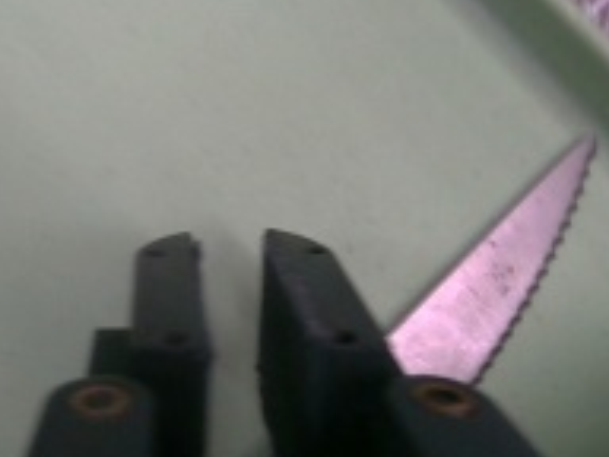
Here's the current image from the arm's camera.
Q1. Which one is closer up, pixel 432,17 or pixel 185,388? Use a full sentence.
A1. The nearer to the camera, of pixel 432,17 and pixel 185,388, is pixel 185,388.

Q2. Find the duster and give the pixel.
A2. There isn't a duster in this view.

